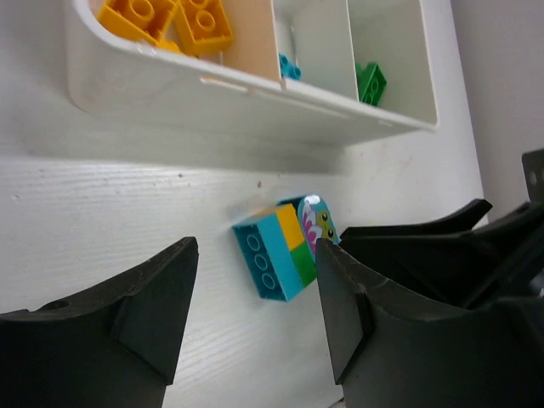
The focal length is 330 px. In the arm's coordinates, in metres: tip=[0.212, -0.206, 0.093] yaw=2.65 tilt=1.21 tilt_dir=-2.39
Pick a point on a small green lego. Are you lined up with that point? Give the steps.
Small green lego: at (371, 78)
Spot straight below the gripper: (174, 256)
Gap right in the picture ≈ 0.159 m
Gap up in the picture ≈ 0.168 m
Picture right, in the arm's axes = (cos(yaw), sin(yaw)) = (cos(2.65), sin(2.65)) = (-0.882, 0.472)
Picture up, in the arm's axes = (-sin(yaw), cos(yaw)) = (-0.472, -0.882)
Move = gap right × picture right + gap up × picture up = 0.159 × (-0.882, 0.472) + 0.168 × (-0.472, -0.882) = (-0.220, -0.073) m
New position = tip + move = (0.212, -0.206) + (-0.220, -0.073) = (-0.008, -0.279) m
Distance to move = √((-0.220)² + (-0.073)²) = 0.232 m
Lined up (within 0.02 m)? 0.232 ≥ 0.02, so no
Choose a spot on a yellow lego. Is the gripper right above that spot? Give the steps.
Yellow lego: at (202, 25)
Spot straight below the gripper: (174, 256)
Gap right in the picture ≈ 0.000 m
Gap up in the picture ≈ 0.160 m
Picture right, in the arm's axes = (cos(yaw), sin(yaw)) = (cos(2.65), sin(2.65)) = (-0.882, 0.472)
Picture up, in the arm's axes = (-sin(yaw), cos(yaw)) = (-0.472, -0.882)
Move = gap right × picture right + gap up × picture up = 0.000 × (-0.882, 0.472) + 0.160 × (-0.472, -0.882) = (-0.076, -0.141) m
New position = tip + move = (0.212, -0.206) + (-0.076, -0.141) = (0.136, -0.347) m
Distance to move = √((-0.076)² + (-0.141)²) = 0.160 m
Lined up (within 0.02 m)? 0.160 ≥ 0.02, so no
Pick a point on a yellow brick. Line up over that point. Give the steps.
Yellow brick: at (286, 212)
Spot straight below the gripper: (174, 256)
Gap right in the picture ≈ 0.073 m
Gap up in the picture ≈ 0.033 m
Picture right, in the arm's axes = (cos(yaw), sin(yaw)) = (cos(2.65), sin(2.65)) = (-0.882, 0.472)
Picture up, in the arm's axes = (-sin(yaw), cos(yaw)) = (-0.472, -0.882)
Move = gap right × picture right + gap up × picture up = 0.073 × (-0.882, 0.472) + 0.033 × (-0.472, -0.882) = (-0.080, 0.005) m
New position = tip + move = (0.212, -0.206) + (-0.080, 0.005) = (0.132, -0.201) m
Distance to move = √((-0.080)² + 0.005²) = 0.080 m
Lined up before the move (within 0.02 m)? 0.080 ≥ 0.02, so no
